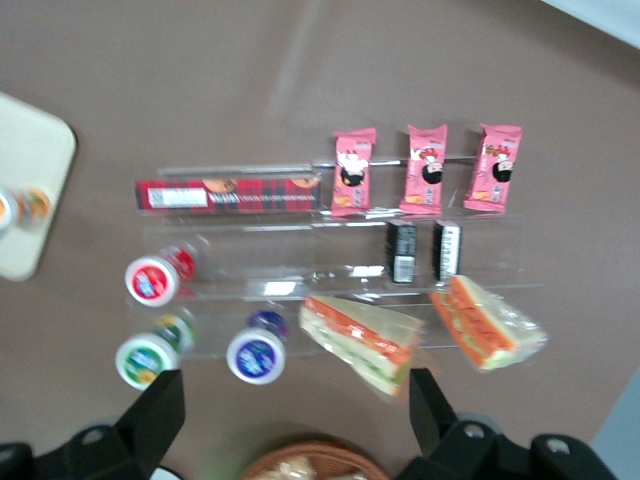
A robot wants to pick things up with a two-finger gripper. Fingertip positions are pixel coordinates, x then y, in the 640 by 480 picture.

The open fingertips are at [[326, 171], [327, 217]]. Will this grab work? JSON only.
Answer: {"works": false, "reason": "off_balance"}

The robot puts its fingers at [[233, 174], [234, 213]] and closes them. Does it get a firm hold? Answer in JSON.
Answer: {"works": true}

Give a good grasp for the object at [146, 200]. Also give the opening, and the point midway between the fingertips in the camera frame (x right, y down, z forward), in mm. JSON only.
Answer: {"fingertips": [[231, 171], [233, 217]], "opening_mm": 62, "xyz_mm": [-124, -62, 519]}

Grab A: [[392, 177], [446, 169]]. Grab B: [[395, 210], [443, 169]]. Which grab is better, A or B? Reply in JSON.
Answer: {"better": "A", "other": "blocked"}

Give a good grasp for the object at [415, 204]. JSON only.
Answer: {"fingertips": [[396, 169], [443, 171]]}

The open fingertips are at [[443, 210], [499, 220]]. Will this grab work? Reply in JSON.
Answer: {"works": false, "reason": "slips"}

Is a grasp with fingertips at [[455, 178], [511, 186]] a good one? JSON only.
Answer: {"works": true}

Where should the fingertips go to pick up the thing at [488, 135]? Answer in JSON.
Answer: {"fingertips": [[458, 161], [514, 175]]}

